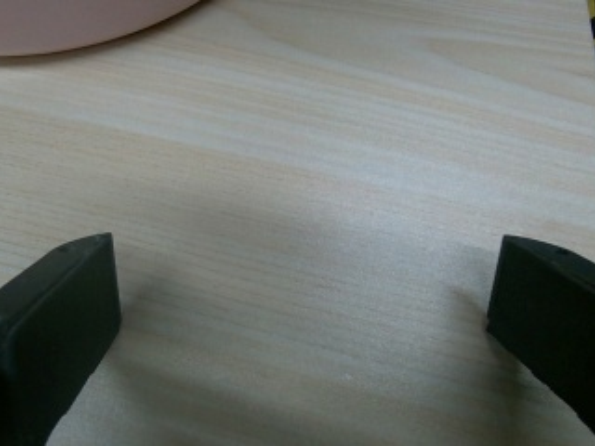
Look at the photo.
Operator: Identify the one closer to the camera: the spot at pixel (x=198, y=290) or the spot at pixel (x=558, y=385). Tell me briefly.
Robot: The spot at pixel (x=558, y=385), it seems.
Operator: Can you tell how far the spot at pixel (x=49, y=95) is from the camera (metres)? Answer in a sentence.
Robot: It's 0.131 m away.
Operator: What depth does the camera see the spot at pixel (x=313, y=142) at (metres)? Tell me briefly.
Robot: Maybe 0.129 m.
